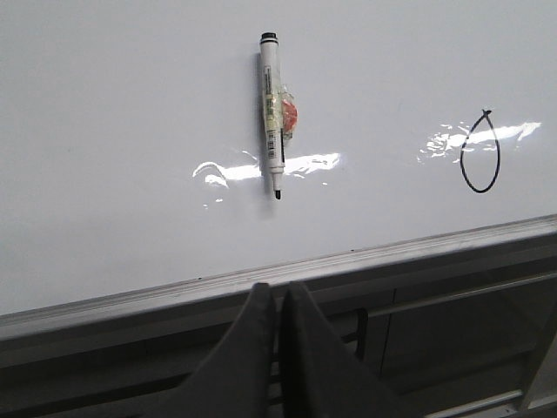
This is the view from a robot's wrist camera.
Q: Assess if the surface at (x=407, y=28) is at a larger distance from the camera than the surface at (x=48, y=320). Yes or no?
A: Yes.
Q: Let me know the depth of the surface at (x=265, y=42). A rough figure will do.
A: The distance from the camera to the surface at (x=265, y=42) comes out to 0.35 m.
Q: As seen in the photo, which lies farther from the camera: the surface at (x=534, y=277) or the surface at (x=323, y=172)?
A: Of the two, the surface at (x=534, y=277) and the surface at (x=323, y=172), the farther is the surface at (x=534, y=277).
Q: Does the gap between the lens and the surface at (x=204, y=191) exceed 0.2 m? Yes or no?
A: Yes.
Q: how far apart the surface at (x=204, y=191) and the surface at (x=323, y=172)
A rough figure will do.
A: The distance from the surface at (x=204, y=191) to the surface at (x=323, y=172) is 0.10 m.
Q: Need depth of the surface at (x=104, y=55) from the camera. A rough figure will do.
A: The z-distance from the camera to the surface at (x=104, y=55) is 0.34 m.
